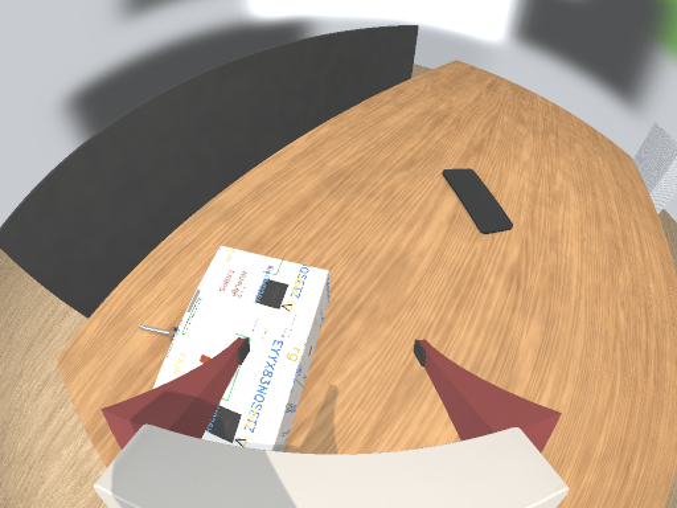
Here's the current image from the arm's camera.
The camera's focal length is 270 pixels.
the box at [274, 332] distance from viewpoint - 237 mm
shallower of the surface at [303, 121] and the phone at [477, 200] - The phone at [477, 200]
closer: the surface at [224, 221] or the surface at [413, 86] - The surface at [224, 221]
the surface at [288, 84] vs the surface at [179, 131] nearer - The surface at [179, 131]
